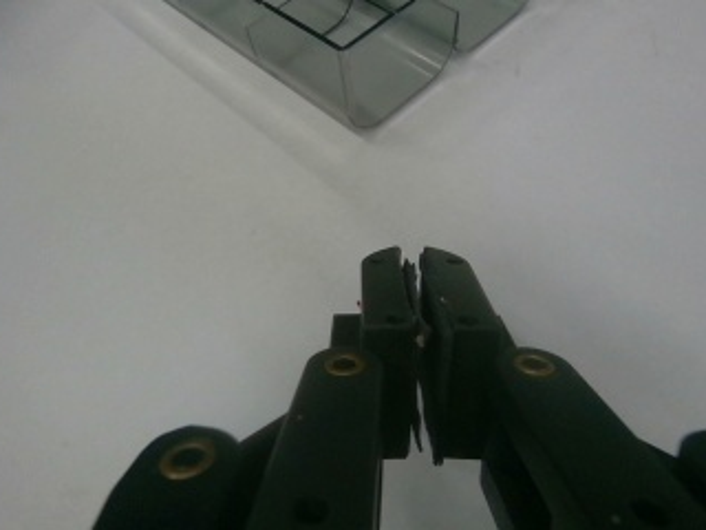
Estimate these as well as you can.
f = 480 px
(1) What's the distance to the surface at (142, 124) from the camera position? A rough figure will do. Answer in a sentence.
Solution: I'd say 214 mm.
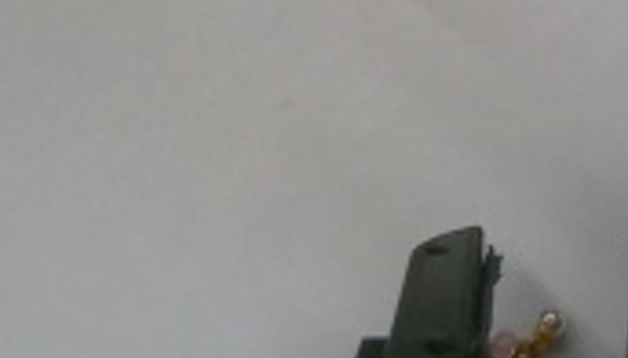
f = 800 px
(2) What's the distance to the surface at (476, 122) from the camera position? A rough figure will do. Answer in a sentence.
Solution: I'd say 144 mm.
